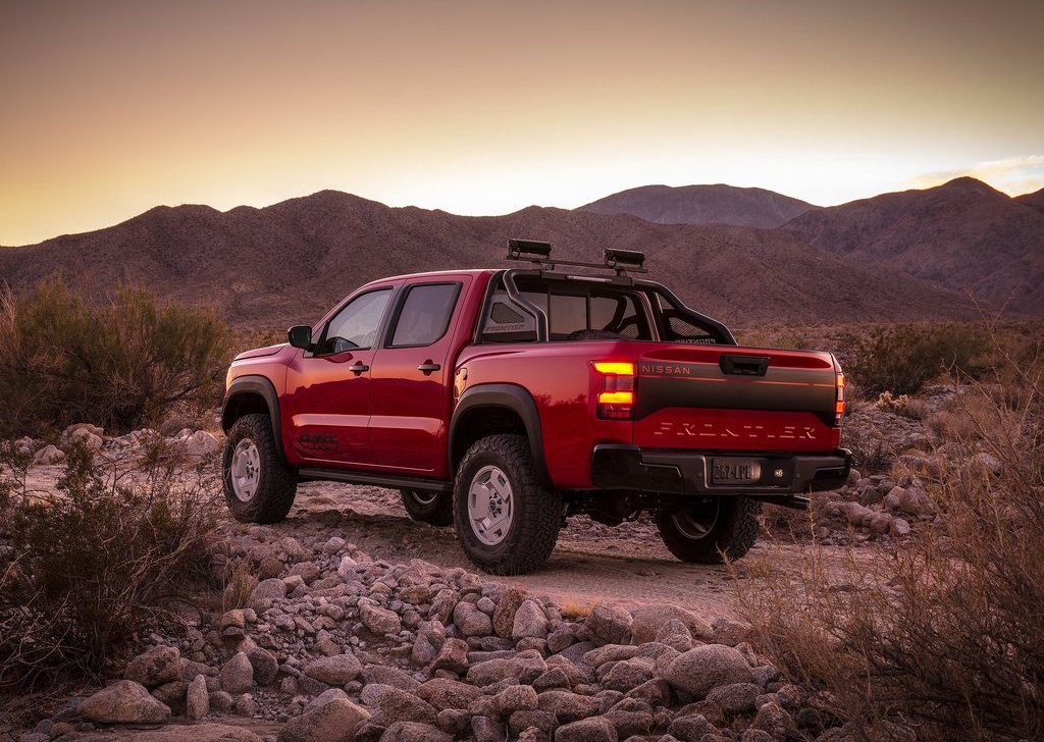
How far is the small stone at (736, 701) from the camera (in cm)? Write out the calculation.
Edge pixels: (705, 699), (760, 693)
Real span ~ 21.9 cm
Apparent span = sqrt((760 - 705)**2 + (699 - 693)**2) = 55 px
Focal length ~ 1070 px
Depth = focal length * real span / apparent span = 1070 * 21.9 / 55 = 426.1 cm
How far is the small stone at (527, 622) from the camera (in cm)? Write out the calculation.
Edge pixels: (529, 599), (529, 638)
Real span ~ 20.6 cm
Apparent span = 638 - 599 = 39 px
Depth = focal length * real span / apparent span = 1070 * 20.6 / 39 = 565.2 cm
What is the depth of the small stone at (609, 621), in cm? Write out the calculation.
Edge pixels: (584, 623), (633, 623)
Real span ~ 24.8 cm
Apparent span = 633 - 584 = 49 px
Depth = focal length * real span / apparent span = 1070 * 24.8 / 49 = 541.6 cm
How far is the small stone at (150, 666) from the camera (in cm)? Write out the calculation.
Edge pixels: (123, 676), (183, 658)
Real span ~ 28.6 cm
Apparent span = sqrt((183 - 123)**2 + (676 - 658)**2) = 63 px
Depth = focal length * real span / apparent span = 1070 * 28.6 / 63 = 485.7 cm
